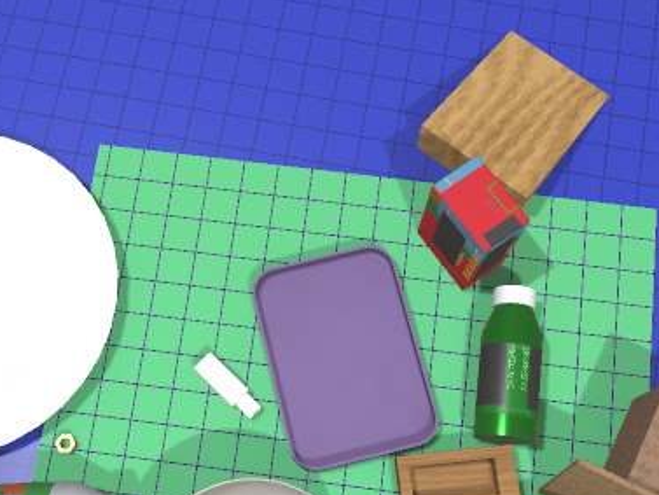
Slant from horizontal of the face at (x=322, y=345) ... 0°
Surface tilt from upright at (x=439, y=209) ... 1°
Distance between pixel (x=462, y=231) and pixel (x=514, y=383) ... 11.1 cm
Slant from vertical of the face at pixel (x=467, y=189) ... 90°
